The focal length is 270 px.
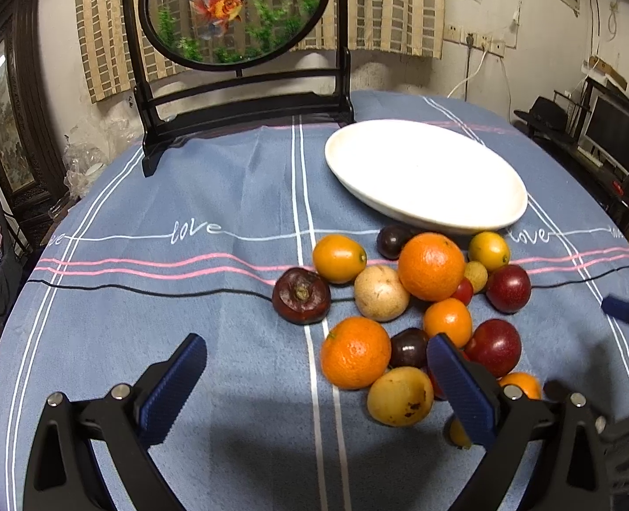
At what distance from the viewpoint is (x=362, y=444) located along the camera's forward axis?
0.128m

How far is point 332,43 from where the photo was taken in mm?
731

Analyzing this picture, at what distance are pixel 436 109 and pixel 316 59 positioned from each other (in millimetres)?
629

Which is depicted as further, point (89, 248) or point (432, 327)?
point (89, 248)

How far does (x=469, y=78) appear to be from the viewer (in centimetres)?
84.6

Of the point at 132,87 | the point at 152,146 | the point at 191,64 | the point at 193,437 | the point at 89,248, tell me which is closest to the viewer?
the point at 193,437

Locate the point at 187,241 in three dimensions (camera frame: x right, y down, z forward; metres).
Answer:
(-0.120, -0.013, 0.238)

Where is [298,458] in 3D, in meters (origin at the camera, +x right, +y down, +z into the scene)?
(-0.009, 0.116, 0.124)

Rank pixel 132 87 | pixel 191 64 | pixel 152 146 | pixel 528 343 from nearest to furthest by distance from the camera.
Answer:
pixel 528 343
pixel 191 64
pixel 152 146
pixel 132 87

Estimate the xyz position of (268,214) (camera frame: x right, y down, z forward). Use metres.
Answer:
(-0.046, -0.041, 0.268)

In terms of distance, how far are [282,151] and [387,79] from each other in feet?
2.798

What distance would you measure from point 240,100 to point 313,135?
0.141 metres

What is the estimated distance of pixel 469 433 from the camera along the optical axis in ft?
0.208

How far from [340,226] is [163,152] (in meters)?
0.359

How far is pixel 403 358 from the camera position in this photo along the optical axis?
14.9 centimetres

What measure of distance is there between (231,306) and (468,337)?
0.547ft

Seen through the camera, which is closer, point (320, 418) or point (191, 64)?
point (320, 418)

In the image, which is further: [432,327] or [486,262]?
[486,262]

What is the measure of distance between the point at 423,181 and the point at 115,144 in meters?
1.329

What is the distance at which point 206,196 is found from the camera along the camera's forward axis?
292 millimetres

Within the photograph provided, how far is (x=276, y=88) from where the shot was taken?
92.4 centimetres

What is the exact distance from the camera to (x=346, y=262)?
190 millimetres

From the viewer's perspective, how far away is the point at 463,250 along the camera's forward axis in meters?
0.230
